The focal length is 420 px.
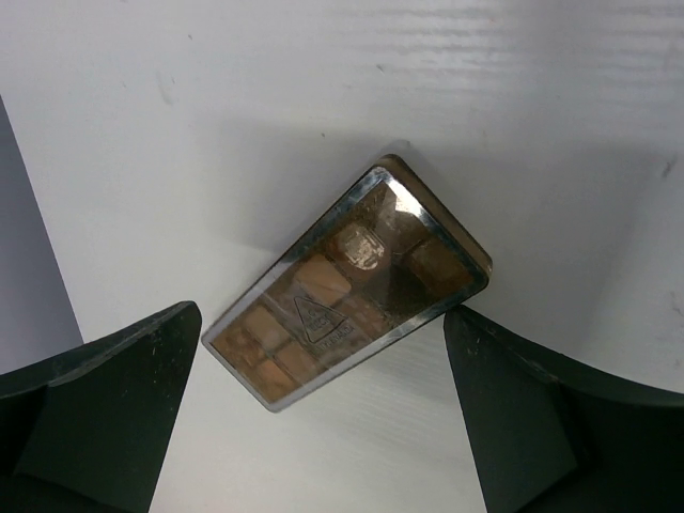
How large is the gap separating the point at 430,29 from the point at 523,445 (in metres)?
0.106

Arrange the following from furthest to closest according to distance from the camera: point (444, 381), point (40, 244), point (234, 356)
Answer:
point (40, 244) → point (234, 356) → point (444, 381)

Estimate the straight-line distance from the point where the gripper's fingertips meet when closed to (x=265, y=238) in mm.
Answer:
39

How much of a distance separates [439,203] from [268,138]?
63mm

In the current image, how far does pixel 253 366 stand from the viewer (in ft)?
0.613

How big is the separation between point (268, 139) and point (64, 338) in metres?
0.229

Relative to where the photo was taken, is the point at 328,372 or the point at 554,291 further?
the point at 328,372

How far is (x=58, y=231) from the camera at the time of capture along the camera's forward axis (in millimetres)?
220

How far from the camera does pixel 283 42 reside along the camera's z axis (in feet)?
0.421

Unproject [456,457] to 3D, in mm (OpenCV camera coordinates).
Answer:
(52, 85, 182)

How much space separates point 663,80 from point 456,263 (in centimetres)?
6.6

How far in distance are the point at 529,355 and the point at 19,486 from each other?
10.1 cm

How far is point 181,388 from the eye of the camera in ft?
0.442

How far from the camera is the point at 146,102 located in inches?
6.24

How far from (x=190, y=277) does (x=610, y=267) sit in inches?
6.52

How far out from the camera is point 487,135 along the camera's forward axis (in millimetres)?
118

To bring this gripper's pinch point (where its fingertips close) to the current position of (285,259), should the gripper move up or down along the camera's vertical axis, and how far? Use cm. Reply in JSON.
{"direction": "up", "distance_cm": 1.8}

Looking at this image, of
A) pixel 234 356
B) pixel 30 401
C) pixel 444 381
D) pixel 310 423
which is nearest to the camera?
pixel 30 401

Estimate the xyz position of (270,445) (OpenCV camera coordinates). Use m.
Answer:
(-0.038, 0.102, 0.233)

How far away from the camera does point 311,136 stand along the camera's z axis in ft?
0.456

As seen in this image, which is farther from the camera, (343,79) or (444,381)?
(444,381)

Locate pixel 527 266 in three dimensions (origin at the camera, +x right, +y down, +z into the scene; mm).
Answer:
(60, 1, 131)

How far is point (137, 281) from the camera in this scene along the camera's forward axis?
0.696 feet

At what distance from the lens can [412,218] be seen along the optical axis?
0.413 ft

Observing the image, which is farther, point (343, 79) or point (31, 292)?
point (31, 292)

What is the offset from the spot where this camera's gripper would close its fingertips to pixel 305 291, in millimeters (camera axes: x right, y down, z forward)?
(-7, -7, 6)

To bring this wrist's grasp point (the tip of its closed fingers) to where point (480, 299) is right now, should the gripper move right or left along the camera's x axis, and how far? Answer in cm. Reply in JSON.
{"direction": "right", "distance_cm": 5.4}
